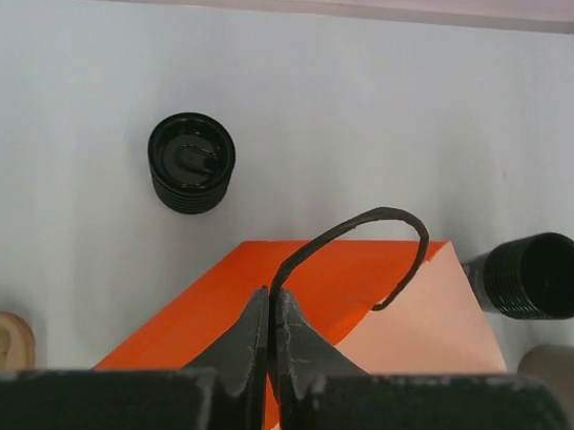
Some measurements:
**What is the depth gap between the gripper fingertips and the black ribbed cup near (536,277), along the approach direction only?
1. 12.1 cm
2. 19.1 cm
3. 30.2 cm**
2. 19.1 cm

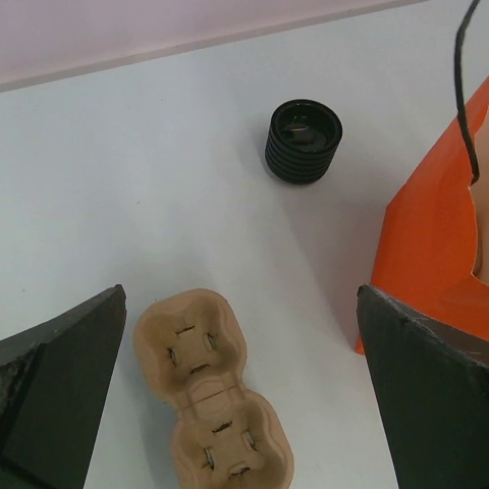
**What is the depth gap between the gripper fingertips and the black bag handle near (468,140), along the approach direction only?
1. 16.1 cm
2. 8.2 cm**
1. 16.1 cm

